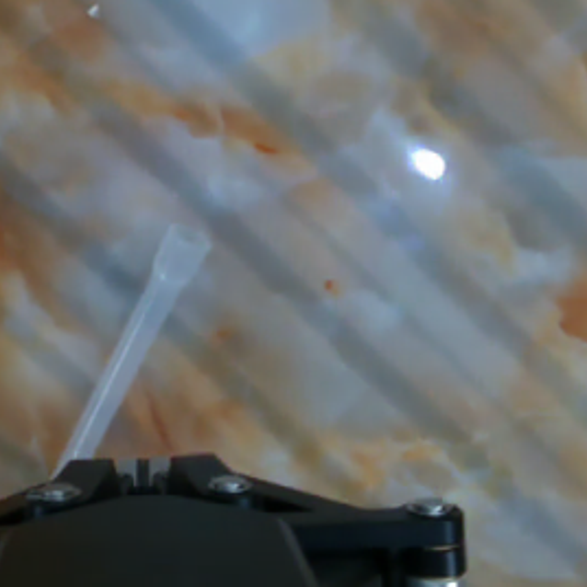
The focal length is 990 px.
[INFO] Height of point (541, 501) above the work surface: 0 mm
